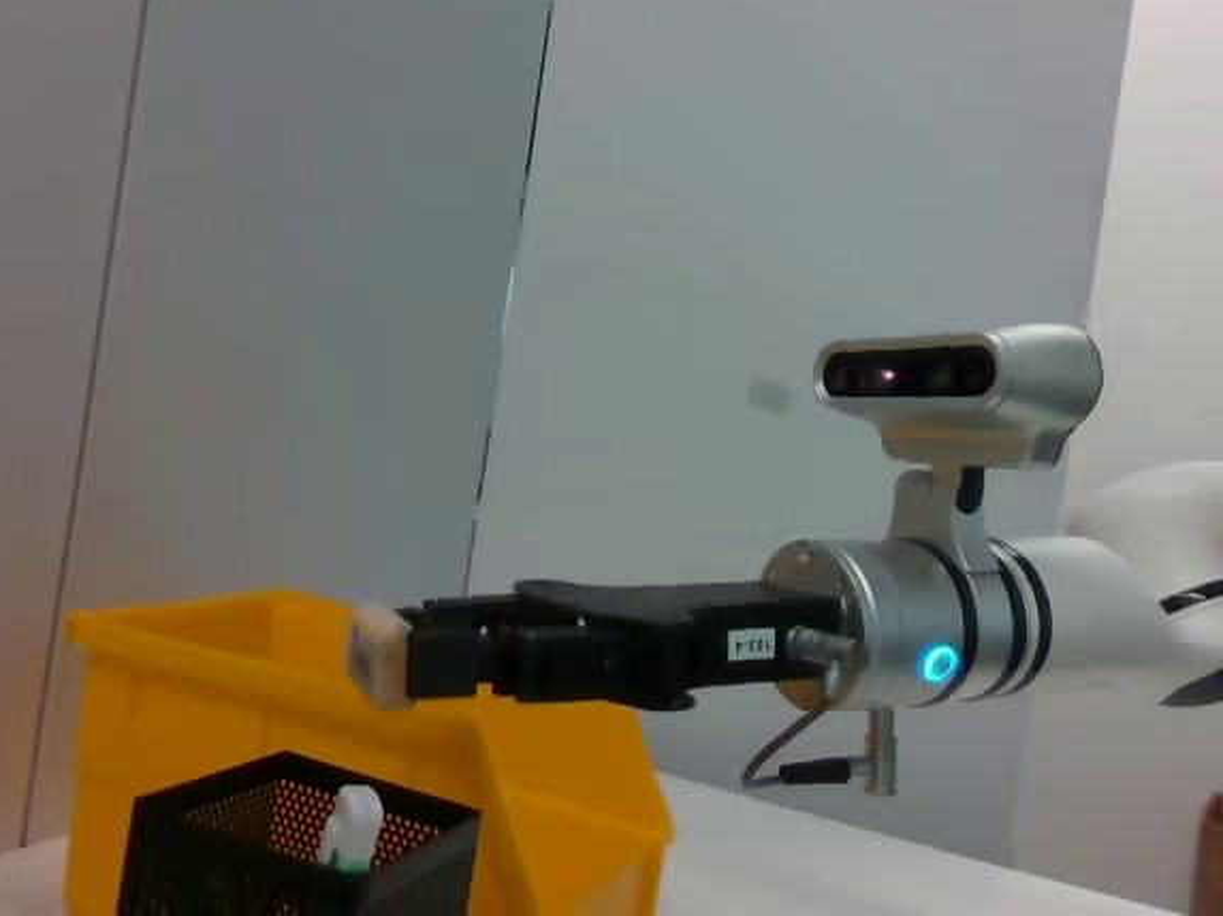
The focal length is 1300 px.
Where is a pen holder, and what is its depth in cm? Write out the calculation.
Pixel: (225, 842)
Edges: (129, 833), (477, 833)
Span in the image = 477 - 129 = 348 px
Physical span ≈ 9.5 cm
Depth = focal length * physical span / span in the image = 1300 * 9.5 / 348 = 35.5 cm
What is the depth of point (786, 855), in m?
0.733
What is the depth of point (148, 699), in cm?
49.8
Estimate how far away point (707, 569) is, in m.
0.932
